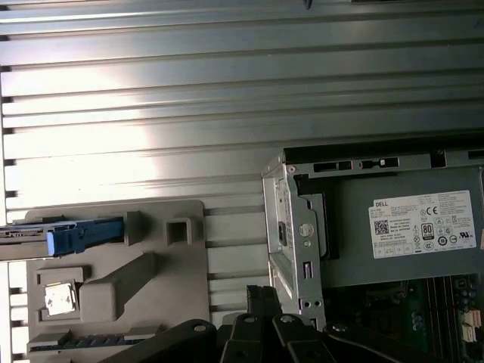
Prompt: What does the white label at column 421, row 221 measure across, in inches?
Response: 1.7 in.

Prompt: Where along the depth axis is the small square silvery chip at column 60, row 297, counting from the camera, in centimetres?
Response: 34.7 cm.

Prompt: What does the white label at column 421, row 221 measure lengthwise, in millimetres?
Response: 78 mm.

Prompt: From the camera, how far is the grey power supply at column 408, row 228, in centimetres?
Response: 21.8 cm.

